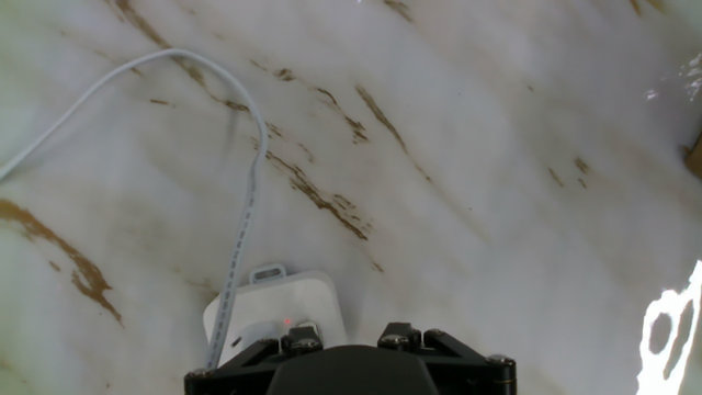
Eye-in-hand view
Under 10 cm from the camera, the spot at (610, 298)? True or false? false
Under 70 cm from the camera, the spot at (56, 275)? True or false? true
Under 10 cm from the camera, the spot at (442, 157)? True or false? false
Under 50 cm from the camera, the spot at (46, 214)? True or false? true
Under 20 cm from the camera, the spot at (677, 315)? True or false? false
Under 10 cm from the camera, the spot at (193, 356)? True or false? false
